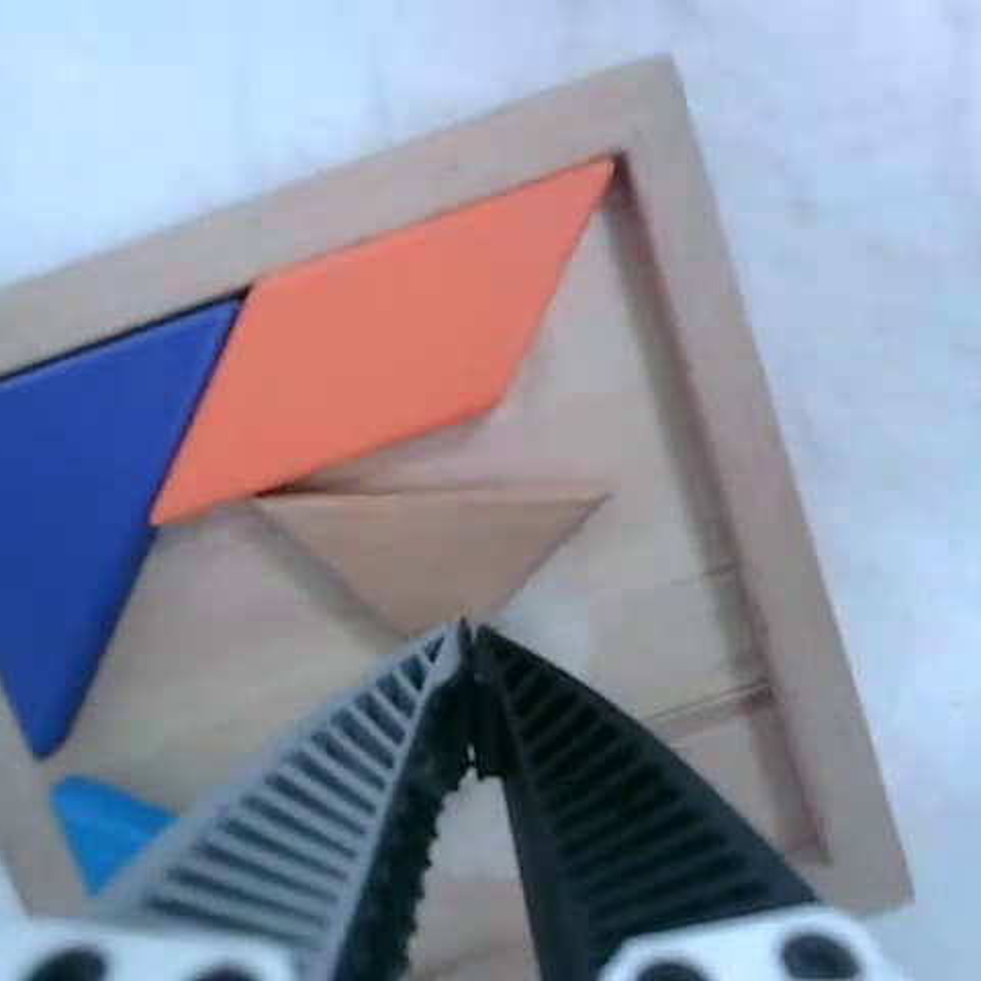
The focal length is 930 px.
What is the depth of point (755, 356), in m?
0.119
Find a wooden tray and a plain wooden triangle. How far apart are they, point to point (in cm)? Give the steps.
Wooden tray: pixel (683, 601), depth ≈ 12.5 cm
Plain wooden triangle: pixel (430, 556), depth ≈ 12.2 cm
Offset across the image ≈ 3.4 cm
Depth offset = 12.5 - 12.2 = 0.3 cm
Distance = sqrt(offset across the image^2 + depth offset^2) = sqrt(3.4^2 + 0.3^2) = 3.4 cm
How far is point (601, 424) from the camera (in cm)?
12.1
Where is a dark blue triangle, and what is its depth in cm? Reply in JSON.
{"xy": [39, 469], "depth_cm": 11.5}
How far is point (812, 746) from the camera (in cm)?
12.9
